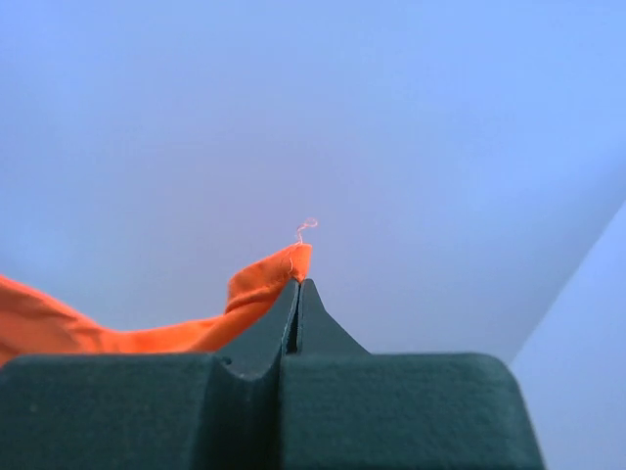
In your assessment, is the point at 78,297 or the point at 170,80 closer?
the point at 170,80

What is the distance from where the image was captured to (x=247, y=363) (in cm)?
7.4

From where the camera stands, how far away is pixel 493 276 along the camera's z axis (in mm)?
649

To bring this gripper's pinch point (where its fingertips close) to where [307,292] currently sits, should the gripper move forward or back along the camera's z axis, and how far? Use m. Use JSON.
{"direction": "back", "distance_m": 0.019}

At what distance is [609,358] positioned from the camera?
0.506 meters

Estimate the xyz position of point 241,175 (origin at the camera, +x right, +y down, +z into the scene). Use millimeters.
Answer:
(-135, -113, 706)

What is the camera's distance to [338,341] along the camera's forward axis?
88 millimetres

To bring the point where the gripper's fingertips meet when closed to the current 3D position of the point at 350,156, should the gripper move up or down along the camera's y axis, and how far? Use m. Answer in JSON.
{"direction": "up", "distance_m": 0.155}

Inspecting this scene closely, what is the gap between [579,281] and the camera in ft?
1.959

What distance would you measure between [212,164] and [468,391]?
72.5cm

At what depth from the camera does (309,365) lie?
1.33 inches

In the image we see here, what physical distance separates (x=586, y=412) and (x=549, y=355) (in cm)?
9.0

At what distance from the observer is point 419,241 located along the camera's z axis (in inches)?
26.15

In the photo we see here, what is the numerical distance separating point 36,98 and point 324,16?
0.598 meters

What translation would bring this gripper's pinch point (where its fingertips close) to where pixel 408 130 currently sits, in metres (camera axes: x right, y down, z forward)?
(0.152, -0.188, 0.460)

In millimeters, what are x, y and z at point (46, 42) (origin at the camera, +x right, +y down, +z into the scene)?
(-502, -365, 714)

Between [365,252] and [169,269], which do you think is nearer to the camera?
[365,252]

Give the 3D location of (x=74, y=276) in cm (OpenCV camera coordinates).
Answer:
(-55.9, 9.0, 89.0)

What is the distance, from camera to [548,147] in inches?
22.34

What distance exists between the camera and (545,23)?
20.41 inches

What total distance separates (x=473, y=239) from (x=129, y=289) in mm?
721

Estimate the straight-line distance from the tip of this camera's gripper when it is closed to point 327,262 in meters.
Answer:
0.570

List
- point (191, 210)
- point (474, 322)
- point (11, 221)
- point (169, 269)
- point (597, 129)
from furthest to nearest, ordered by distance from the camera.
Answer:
point (11, 221), point (169, 269), point (191, 210), point (474, 322), point (597, 129)

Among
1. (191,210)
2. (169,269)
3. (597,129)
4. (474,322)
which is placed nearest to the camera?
(597,129)

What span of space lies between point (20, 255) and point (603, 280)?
1.182 m

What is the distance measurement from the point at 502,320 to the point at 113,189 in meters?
0.783
